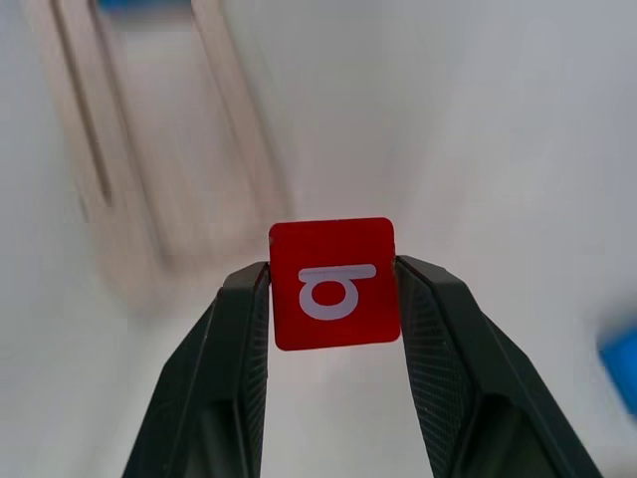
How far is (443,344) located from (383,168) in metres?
0.10

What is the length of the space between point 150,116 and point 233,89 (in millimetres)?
34

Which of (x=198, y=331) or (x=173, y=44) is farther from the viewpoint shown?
(x=173, y=44)

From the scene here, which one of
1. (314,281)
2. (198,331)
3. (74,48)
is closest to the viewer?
(198,331)

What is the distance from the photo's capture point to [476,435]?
61mm

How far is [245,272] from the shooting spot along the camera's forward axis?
0.09 m

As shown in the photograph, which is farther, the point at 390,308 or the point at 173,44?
the point at 173,44

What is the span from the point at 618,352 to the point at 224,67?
0.19 m

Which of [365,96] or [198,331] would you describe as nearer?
[198,331]

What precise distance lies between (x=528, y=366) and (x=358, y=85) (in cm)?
13.2

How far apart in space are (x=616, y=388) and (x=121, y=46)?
0.23 metres

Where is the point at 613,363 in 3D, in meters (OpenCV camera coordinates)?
(0.119, 0.049, 0.154)

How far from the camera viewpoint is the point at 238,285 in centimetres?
8.2

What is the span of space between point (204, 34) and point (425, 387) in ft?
0.50

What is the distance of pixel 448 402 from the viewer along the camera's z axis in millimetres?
67

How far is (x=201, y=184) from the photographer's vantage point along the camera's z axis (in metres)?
0.15

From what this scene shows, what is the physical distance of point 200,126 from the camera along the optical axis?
153 millimetres

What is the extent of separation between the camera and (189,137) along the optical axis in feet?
0.50

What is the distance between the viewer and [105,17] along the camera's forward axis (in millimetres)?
151

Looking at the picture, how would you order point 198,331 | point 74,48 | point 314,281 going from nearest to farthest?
point 198,331 → point 314,281 → point 74,48

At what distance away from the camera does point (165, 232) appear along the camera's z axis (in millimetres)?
146

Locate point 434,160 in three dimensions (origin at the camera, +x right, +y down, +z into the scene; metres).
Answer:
(0.050, -0.033, 0.163)

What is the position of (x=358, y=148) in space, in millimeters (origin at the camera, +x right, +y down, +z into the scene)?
(19, -37, 159)
